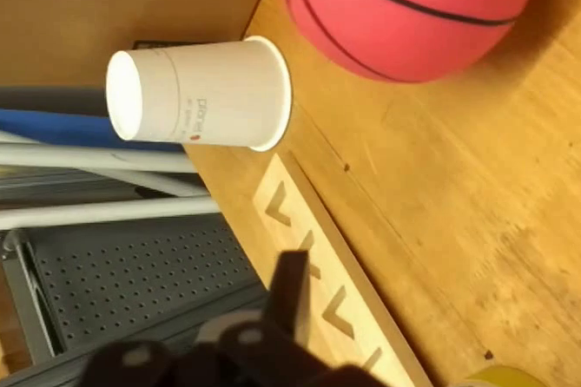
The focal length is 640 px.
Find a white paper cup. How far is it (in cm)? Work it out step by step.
Location: (194, 93)
Edge pixels: (106, 93), (291, 93)
Size in the image = 291 - 106 = 185 px
True size: about 12.7 cm
Depth = focal length * true size / size in the image = 640 * 12.7 / 185 = 43.9 cm
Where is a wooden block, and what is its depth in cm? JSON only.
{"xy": [353, 323], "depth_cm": 41.0}
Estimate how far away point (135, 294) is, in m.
1.097
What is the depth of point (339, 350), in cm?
42.1
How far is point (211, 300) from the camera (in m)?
1.009
